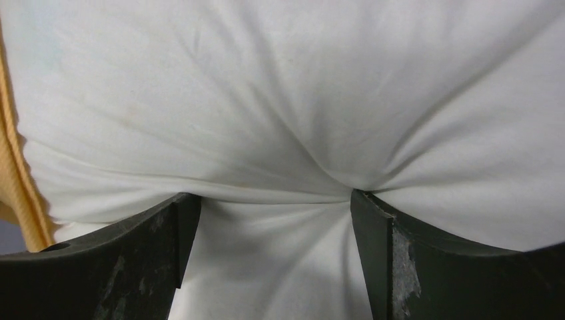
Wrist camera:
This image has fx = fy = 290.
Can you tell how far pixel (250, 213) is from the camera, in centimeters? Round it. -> 13 cm.
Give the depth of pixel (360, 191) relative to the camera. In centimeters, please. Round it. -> Estimated at 13 cm.
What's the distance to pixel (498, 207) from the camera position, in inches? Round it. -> 4 in.
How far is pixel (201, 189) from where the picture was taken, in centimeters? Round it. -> 13 cm from the camera.
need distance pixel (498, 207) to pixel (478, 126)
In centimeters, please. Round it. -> I get 3 cm.
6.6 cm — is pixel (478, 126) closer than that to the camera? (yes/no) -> No.
